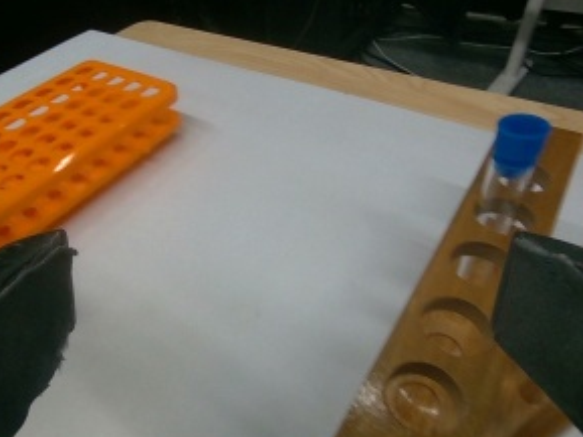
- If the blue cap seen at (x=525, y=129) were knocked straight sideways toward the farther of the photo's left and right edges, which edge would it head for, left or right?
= left
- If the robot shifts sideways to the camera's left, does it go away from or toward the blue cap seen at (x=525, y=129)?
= away from
